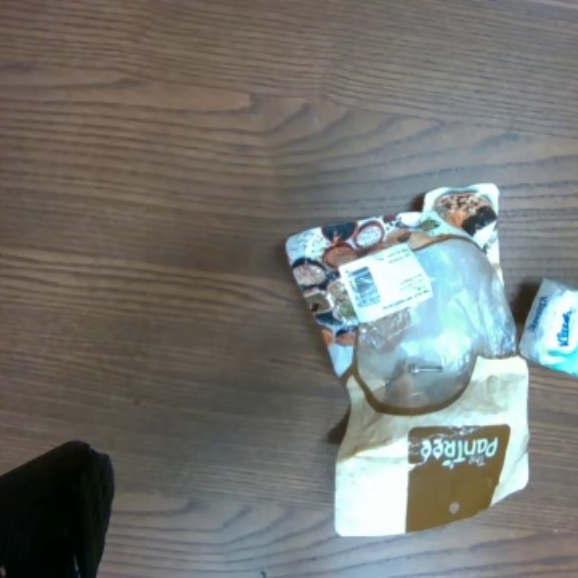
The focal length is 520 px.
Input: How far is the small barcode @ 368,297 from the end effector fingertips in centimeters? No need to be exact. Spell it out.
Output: twenty-two centimetres
